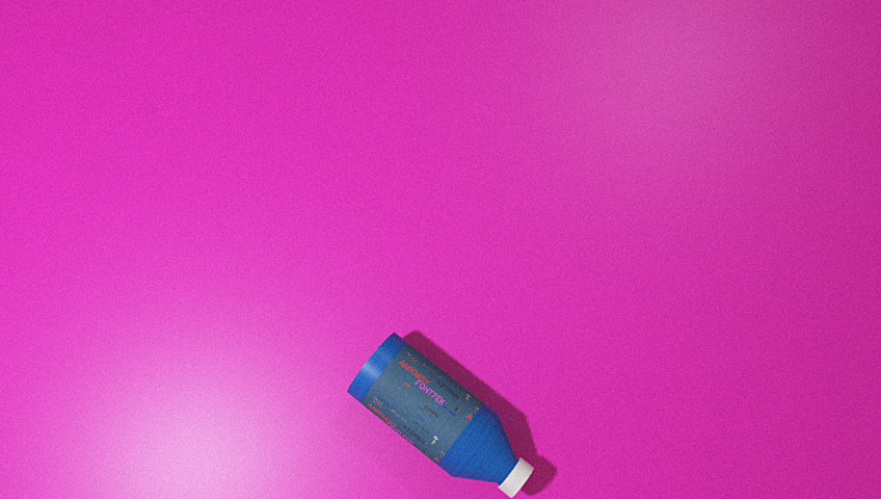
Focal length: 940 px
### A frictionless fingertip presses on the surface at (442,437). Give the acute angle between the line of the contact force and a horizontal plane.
68°

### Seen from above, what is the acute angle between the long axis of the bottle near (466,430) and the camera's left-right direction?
38°

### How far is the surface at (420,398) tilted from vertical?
88°

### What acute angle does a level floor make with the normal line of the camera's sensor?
78°

